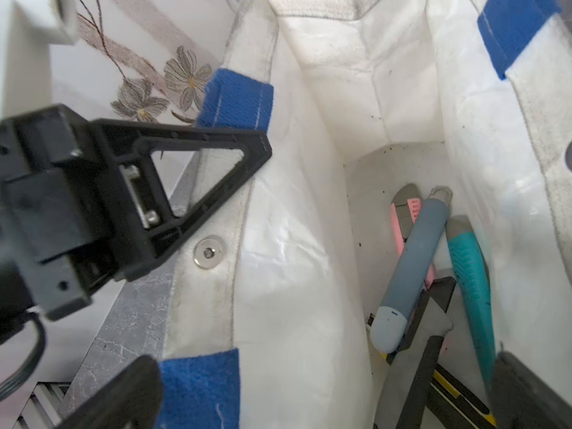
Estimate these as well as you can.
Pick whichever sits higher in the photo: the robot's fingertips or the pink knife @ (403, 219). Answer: the pink knife @ (403, 219)
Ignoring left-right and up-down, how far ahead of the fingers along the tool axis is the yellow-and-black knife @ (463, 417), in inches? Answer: 3.5 inches
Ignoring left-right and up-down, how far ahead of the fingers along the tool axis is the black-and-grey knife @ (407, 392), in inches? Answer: 3.7 inches
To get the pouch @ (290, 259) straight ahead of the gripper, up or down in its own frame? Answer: down
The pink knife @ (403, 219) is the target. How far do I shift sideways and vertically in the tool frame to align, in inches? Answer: right by 3.5 inches / down by 3.8 inches
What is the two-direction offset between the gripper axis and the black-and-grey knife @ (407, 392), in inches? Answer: right by 2.5 inches / down by 5.8 inches
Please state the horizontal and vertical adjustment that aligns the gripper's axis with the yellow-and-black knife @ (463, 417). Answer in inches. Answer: right by 4.2 inches / down by 6.6 inches
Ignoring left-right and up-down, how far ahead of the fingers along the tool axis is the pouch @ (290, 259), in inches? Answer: 3.4 inches
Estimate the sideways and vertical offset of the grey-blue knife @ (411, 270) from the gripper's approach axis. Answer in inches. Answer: right by 3.2 inches / down by 4.1 inches
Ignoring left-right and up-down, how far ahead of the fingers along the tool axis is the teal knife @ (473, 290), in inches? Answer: 6.1 inches
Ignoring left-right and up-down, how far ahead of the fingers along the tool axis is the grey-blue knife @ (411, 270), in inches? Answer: 6.8 inches
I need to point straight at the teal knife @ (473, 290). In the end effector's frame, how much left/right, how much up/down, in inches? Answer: right by 5.1 inches / down by 4.3 inches
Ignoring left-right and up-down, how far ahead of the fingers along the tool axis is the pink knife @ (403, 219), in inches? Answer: 9.5 inches
